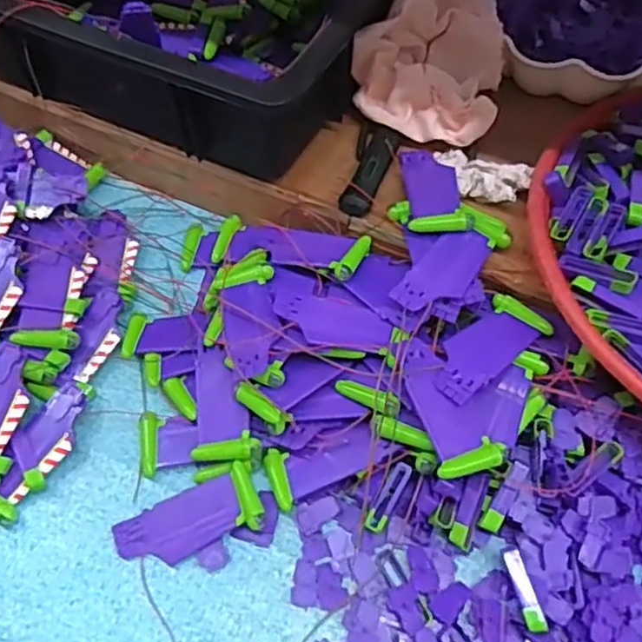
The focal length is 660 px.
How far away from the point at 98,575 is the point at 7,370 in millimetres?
146

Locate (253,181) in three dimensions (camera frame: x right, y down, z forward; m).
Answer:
(-0.051, -0.105, 0.493)

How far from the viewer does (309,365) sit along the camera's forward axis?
0.433 m

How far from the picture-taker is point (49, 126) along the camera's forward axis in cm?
54.2

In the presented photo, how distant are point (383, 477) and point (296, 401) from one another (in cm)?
7.1

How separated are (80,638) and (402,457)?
0.698ft

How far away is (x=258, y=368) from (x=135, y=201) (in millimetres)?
216

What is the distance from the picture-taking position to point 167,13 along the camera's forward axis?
1.799 ft

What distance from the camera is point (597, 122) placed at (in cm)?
48.4

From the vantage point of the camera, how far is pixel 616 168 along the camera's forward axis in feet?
1.482

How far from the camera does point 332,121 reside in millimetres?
513

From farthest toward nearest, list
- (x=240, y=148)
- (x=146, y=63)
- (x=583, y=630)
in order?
(x=240, y=148) → (x=146, y=63) → (x=583, y=630)

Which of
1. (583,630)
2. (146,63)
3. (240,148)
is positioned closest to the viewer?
(583,630)

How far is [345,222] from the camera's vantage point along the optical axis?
1.567 ft

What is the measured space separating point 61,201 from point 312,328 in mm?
233

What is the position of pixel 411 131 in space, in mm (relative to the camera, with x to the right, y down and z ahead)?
(68, -143, 496)

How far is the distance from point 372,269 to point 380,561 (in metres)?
0.191

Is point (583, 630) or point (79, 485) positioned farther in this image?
point (79, 485)

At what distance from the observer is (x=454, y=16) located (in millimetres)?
506

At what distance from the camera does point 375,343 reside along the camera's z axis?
424mm

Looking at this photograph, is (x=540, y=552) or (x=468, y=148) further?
(x=468, y=148)

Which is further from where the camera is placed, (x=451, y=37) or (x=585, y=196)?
(x=451, y=37)

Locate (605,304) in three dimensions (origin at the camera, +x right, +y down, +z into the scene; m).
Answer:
(0.174, -0.011, 0.408)
